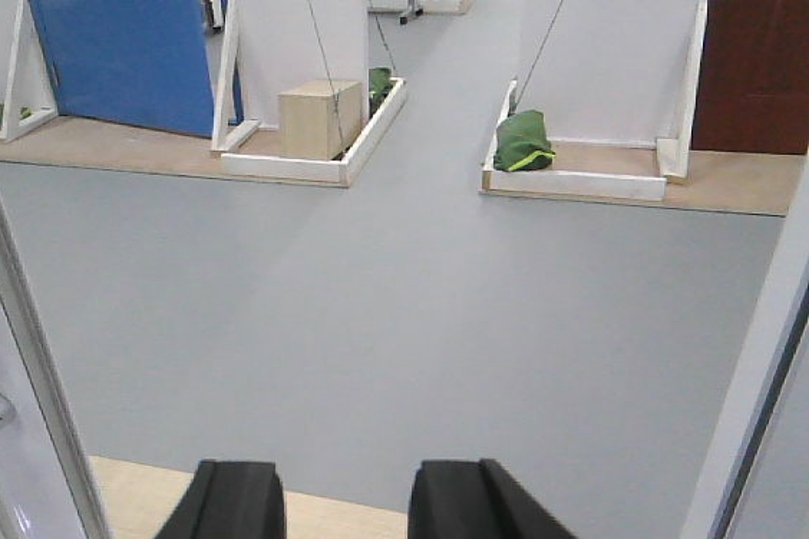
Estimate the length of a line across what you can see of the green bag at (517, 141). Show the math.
Actual size ≈ 17.4 cm
Endpoints: (498, 141), (548, 141)
Size in pixels = 548 - 498 = 50 px
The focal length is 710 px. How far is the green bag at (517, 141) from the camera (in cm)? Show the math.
Distance = focal length * actual size / size in pixels = 710 * 17.4 / 50 = 247.1 cm
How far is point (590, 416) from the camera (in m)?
1.60
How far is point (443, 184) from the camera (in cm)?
263.2
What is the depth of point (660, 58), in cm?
263.0
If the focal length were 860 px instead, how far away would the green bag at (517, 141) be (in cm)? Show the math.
Distance = focal length * actual size / size in pixels = 860 * 17.4 / 50 = 299.3 cm
